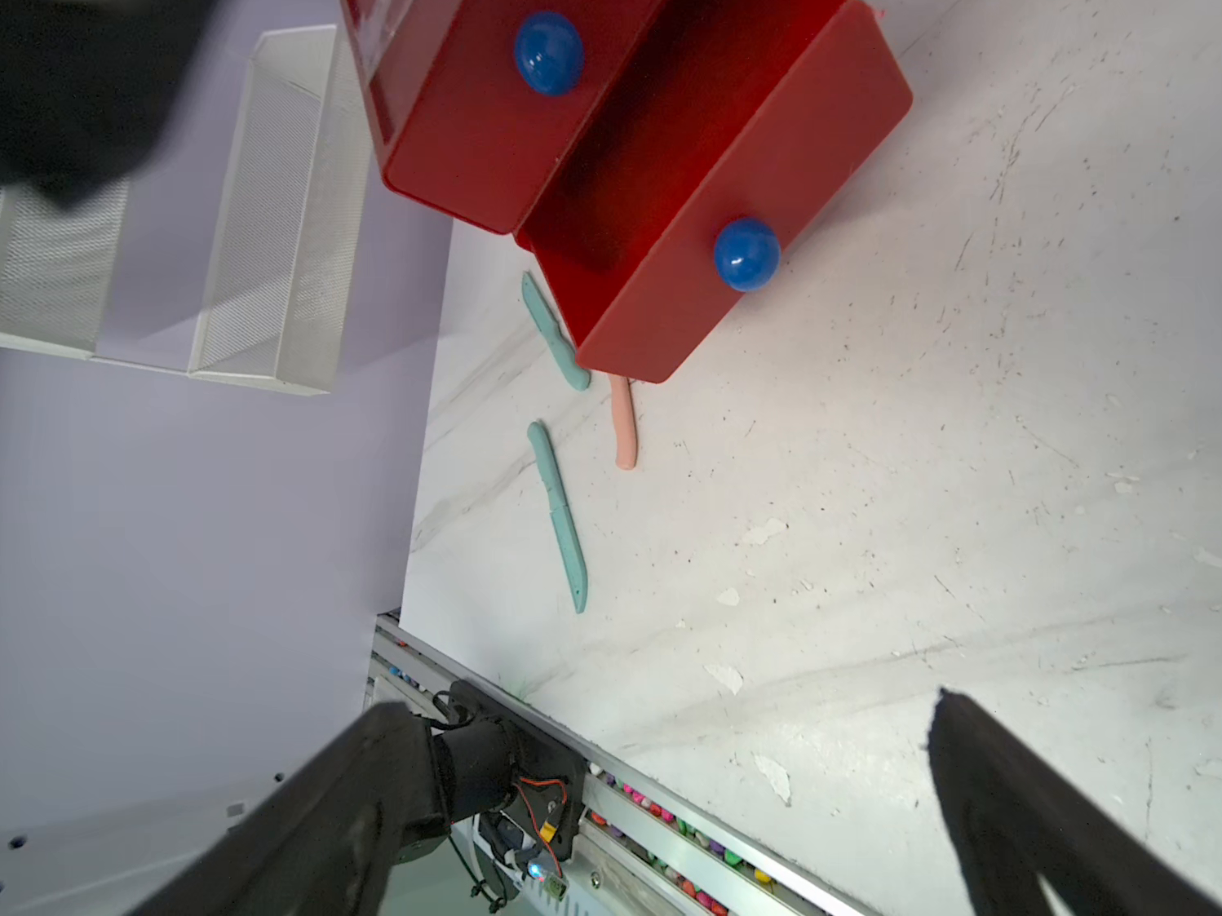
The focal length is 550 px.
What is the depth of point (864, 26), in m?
0.21
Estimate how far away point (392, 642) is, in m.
0.67
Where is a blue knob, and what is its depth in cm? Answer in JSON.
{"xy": [551, 54], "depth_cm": 24.1}
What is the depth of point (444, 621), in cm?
59.9
